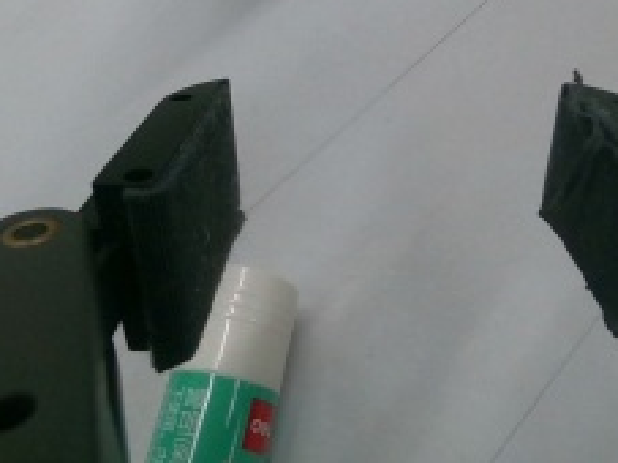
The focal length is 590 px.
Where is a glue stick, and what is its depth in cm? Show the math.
Location: (219, 404)
Endpoints: (170, 377), (275, 403)
Size in the image = √((275 - 170)² + (403 - 377)²) = 108 px
Real size ≈ 2.4 cm
Distance from the camera = focal length · real size / size in the image = 590 · 2.4 / 108 = 13.1 cm
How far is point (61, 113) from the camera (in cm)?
19.3
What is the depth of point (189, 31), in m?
0.21
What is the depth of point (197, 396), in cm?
12.4
